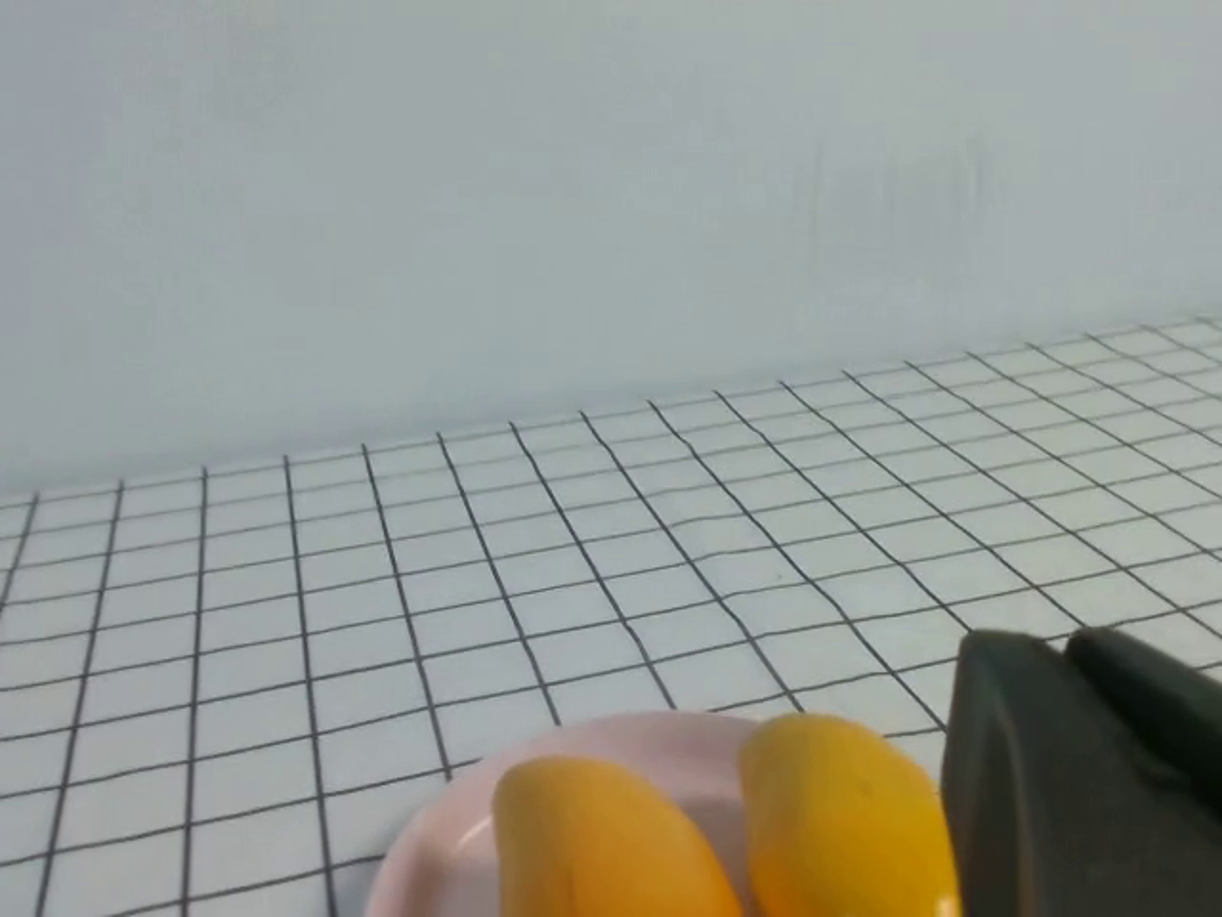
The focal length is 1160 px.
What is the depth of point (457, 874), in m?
0.398
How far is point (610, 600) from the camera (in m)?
0.559
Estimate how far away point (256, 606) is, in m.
0.575
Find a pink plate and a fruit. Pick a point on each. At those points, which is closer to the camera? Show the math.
Pink plate: at (440, 870), depth ≈ 39.6 cm
Fruit: at (592, 845), depth ≈ 32.9 cm
Depths: 32.9 < 39.6
Closer: fruit
